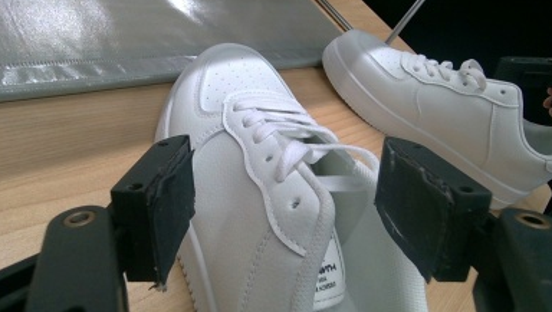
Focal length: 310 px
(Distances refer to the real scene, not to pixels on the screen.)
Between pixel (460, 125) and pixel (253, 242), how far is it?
27.1 centimeters
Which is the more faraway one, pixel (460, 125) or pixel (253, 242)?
pixel (460, 125)
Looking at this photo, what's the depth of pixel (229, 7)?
37.3 centimeters
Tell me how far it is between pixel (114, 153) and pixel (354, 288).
16.9 centimeters
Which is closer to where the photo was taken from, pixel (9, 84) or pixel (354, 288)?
pixel (354, 288)
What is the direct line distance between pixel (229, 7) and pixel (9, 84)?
25.1 centimeters
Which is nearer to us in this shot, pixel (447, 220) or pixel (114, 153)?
pixel (447, 220)
